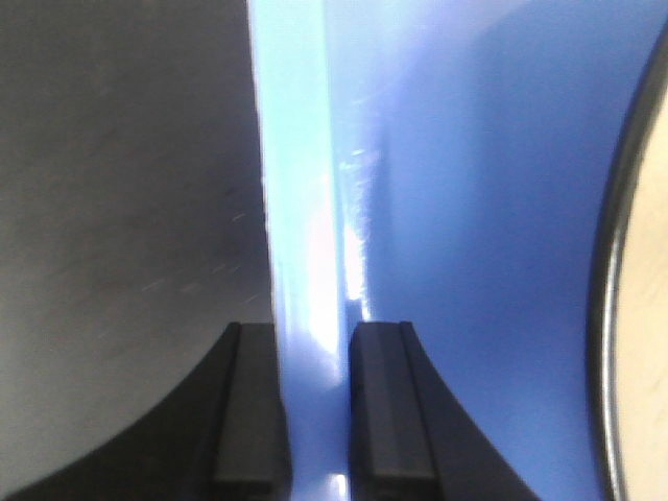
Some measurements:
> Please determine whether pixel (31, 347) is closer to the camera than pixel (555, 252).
nope
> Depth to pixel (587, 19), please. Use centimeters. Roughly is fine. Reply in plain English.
The camera sees pixel (587, 19) at a depth of 15 centimeters.
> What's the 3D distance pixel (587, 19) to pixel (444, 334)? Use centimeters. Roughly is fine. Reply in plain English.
Pixel (587, 19) and pixel (444, 334) sit about 10 centimeters from each other.
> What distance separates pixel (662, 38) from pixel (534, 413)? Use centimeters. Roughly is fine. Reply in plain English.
Taking depth into account, pixel (662, 38) and pixel (534, 413) are 11 centimeters apart.
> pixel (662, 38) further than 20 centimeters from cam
nope
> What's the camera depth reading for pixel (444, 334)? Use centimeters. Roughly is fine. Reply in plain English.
The picture puts pixel (444, 334) at a depth of 17 centimeters.
